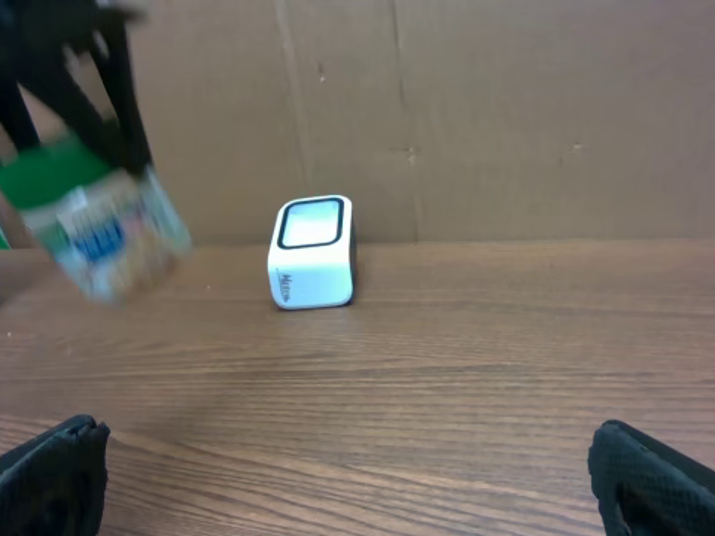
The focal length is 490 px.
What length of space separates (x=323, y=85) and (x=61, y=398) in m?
0.445

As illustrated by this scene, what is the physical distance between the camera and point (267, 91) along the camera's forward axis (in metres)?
0.628

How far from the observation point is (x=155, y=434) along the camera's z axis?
0.384 m

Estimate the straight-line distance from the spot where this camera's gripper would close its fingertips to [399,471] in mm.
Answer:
243

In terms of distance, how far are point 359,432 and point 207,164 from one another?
50.3 centimetres

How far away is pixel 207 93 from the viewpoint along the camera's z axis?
657 millimetres

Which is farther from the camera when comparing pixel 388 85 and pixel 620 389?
pixel 388 85

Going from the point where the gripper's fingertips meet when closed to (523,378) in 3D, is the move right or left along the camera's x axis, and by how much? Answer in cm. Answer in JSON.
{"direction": "right", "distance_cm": 12.9}

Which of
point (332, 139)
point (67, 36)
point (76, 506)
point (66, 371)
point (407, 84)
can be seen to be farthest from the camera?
point (332, 139)

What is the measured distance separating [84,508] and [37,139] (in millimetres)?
244

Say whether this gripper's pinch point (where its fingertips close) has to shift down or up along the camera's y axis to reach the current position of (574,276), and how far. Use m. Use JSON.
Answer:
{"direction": "up", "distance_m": 0.026}

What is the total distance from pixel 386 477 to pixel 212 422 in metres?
0.154

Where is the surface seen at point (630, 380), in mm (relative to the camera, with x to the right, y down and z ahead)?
(204, 84, 357)

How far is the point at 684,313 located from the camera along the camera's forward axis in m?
0.420

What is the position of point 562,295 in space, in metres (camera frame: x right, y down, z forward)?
(0.203, 0.027, 0.475)

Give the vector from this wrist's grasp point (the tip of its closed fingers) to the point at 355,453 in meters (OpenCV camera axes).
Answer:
(-0.002, 0.094, 0.240)

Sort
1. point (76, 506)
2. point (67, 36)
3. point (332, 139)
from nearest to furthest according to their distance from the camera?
point (76, 506) < point (67, 36) < point (332, 139)

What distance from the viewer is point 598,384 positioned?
35.7cm

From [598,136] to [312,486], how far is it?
0.465 metres

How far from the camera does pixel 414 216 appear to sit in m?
0.641

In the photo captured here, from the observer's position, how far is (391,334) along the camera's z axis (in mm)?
461

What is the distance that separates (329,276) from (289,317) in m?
0.063

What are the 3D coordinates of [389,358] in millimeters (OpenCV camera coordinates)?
(28, 79, 427)

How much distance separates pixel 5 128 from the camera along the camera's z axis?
0.250 m

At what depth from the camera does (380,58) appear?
1.850 ft

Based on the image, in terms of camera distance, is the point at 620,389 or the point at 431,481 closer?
the point at 431,481

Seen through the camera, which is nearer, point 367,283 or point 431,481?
point 431,481
